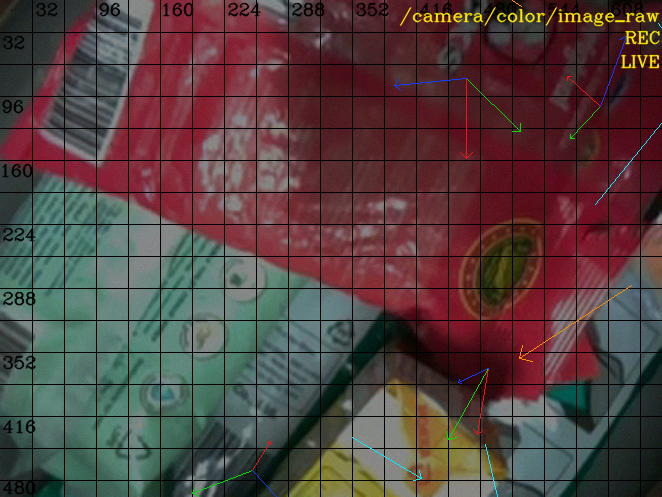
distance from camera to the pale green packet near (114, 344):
23 centimetres
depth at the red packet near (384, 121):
18 centimetres
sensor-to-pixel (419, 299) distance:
20 centimetres
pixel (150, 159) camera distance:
20 centimetres
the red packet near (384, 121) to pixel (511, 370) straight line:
8 centimetres
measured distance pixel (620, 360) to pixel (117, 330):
15 centimetres
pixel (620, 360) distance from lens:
23 centimetres
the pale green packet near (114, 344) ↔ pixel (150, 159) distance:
6 centimetres
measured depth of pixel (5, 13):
22 centimetres
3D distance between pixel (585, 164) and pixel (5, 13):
16 centimetres
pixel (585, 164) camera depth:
19 centimetres
